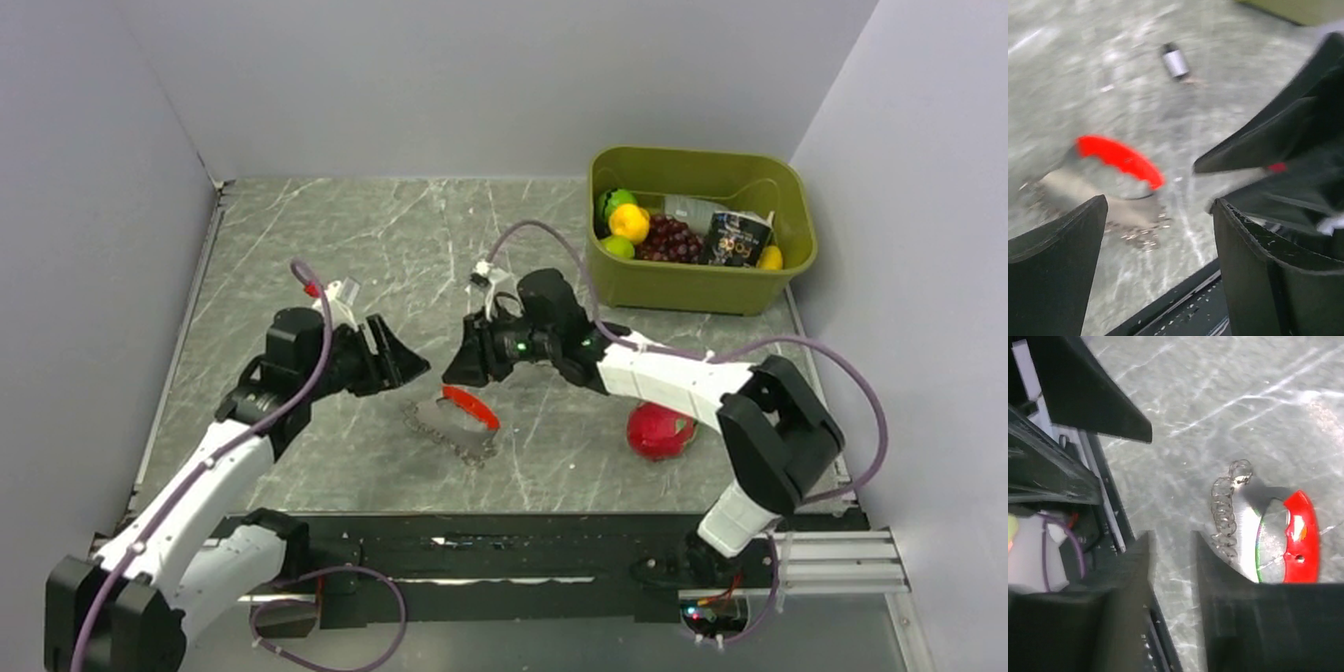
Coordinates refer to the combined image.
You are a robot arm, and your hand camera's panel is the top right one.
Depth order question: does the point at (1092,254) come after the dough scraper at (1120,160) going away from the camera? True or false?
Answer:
False
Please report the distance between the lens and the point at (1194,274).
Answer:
Approx. 38.8 centimeters
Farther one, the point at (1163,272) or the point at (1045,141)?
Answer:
The point at (1163,272)
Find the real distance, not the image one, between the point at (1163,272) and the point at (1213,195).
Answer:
Approx. 13.1 centimeters
